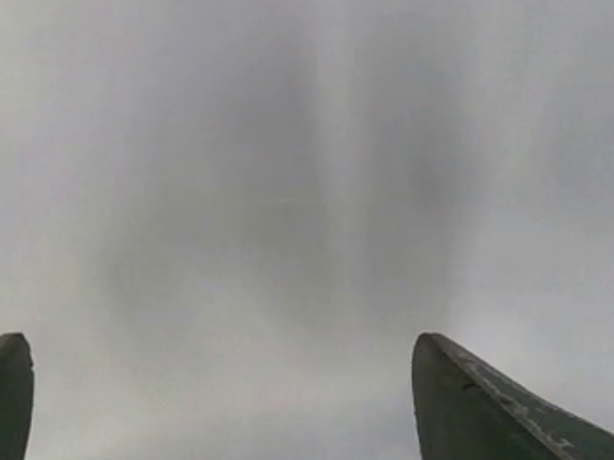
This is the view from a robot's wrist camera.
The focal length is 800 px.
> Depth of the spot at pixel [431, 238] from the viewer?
0.192 meters.
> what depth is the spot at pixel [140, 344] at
0.201 meters.
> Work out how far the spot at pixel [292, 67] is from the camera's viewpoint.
0.186 meters.
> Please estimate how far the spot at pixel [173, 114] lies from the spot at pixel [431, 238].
0.068 meters.
